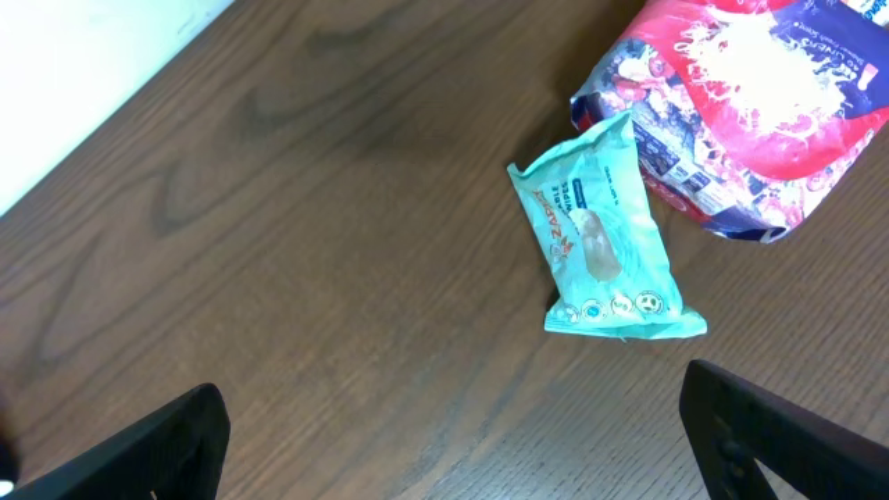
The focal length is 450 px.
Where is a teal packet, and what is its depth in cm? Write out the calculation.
Pixel: (581, 188)
Opposite edges: (559, 145), (629, 336)
Size in the image = √((629 − 559)² + (336 − 145)²) = 203 px
Real size ≈ 11.7 cm
Depth = focal length × real size / size in the image = 450 × 11.7 / 203 = 25.9 cm
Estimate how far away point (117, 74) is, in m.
0.317
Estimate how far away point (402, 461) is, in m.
0.280
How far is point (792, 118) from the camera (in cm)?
22.2
